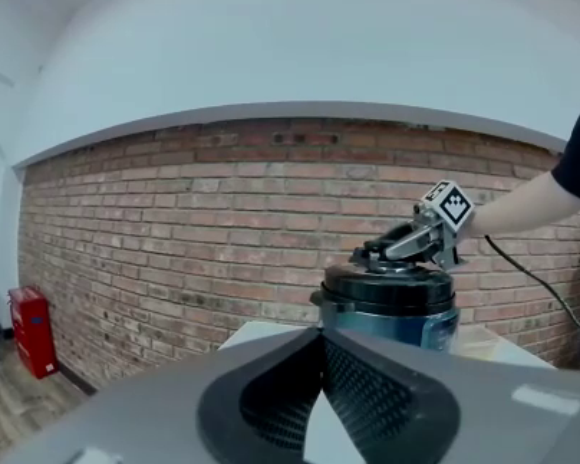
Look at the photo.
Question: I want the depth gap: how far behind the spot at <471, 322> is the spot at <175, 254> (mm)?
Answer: 217 mm.

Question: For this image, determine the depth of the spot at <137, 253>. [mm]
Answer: 820 mm.

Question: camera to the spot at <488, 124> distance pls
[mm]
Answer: 479 mm.

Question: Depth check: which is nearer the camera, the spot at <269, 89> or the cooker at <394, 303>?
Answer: The cooker at <394, 303>.

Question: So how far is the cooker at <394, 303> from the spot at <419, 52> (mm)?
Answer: 774 mm.

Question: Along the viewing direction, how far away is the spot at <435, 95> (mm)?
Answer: 489 mm.

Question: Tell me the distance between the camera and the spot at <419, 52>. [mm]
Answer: 499 mm.

